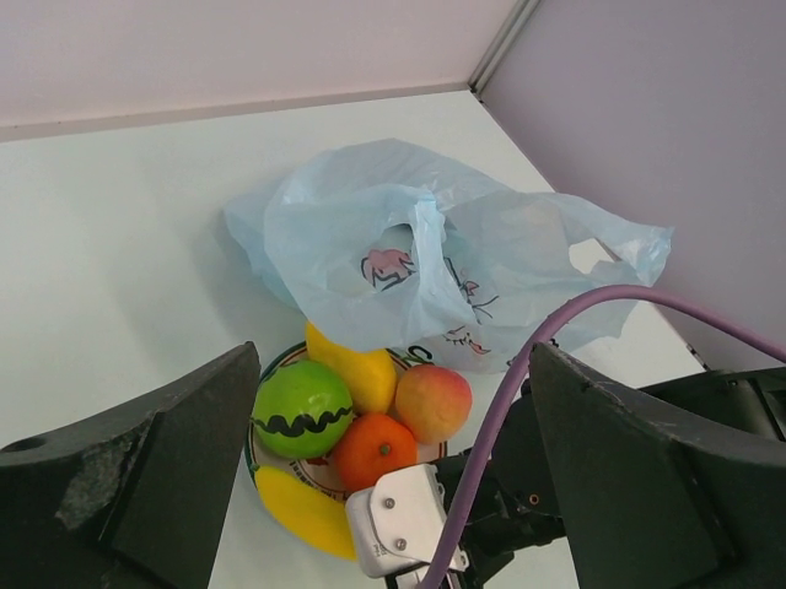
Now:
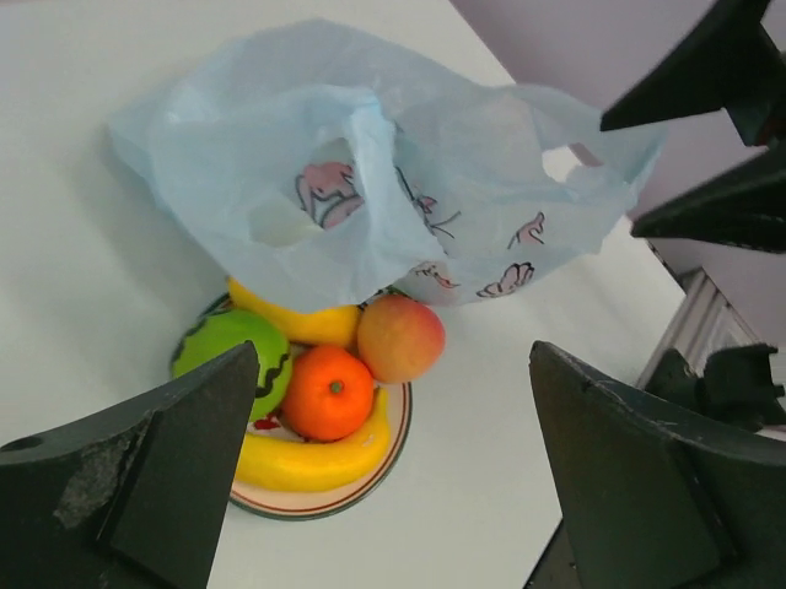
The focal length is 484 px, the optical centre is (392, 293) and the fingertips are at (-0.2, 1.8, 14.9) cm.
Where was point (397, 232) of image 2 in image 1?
[440, 293]
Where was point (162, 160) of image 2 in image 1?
[271, 231]
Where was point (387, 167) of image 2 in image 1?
[437, 245]
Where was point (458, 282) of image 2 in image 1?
[489, 348]
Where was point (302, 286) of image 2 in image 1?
[364, 332]
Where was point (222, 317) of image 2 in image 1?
[293, 367]
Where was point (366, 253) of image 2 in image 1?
[414, 306]
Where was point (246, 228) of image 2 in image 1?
[325, 284]
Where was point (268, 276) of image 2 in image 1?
[339, 322]
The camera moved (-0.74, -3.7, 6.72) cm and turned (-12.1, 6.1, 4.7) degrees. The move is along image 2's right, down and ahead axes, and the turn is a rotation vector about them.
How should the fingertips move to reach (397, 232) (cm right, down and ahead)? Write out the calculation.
Same point in image 1: (440, 293)
Lens distortion: small
With the camera's turn undone = (440, 293) rotated by (12.1, -6.1, -4.7) degrees = (384, 188)
Shift in y = 188 - 232 = -44 px
Pixels from centre = 188 - 293 = -105 px
Depth = (focal length * move down - pixels from centre * move ahead) / shift = (484 * (-3.7) - (-105) * 6.72) / (-44) = (-1790.8 - (-705.6)) / (-44) = -1085.2 / (-44) = 24.7 cm
Right of the camera = (x - centre x) * depth / focal length = (397 - 392) * 24.7 / 484 = 0.3 cm
Down from the camera = (y - centre y) * depth / focal length = (232 - 293) * 24.7 / 484 = -3.1 cm
From the fingertips = (right, down, depth) - fingertips = (0.3, -3.1, 24.7) - (-0.2, 1.8, 14.9) = (0.5, -4.9, 9.8) cm
Would closing now pinch that exact spot? no
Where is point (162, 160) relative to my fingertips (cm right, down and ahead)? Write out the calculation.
Same point in image 1: (271, 231)
Lens distortion: small
With the camera's turn undone = (271, 231) rotated by (12.1, -6.1, -4.7) degrees = (197, 132)
Shift in x = 197 - 162 = 35 px
Pixels from centre = 197 - 392 = -195 px
Depth = (focal length * move right - pixels from centre * move ahead) / shift = (484 * (-0.74) - (-195) * 6.72) / 35 = (-358.16 - (-1310.4)) / 35 = 952.24 / 35 = 27.2 cm
Right of the camera = (x - centre x) * depth / focal length = (162 - 392) * 27.2 / 484 = -12.9 cm
Down from the camera = (y - centre y) * depth / focal length = (160 - 293) * 27.2 / 484 = -7.5 cm
From the fingertips = (right, down, depth) - fingertips = (-12.9, -7.5, 27.2) - (-0.2, 1.8, 14.9) = (-12.7, -9.3, 12.3) cm
Would closing now pinch that exact spot? no
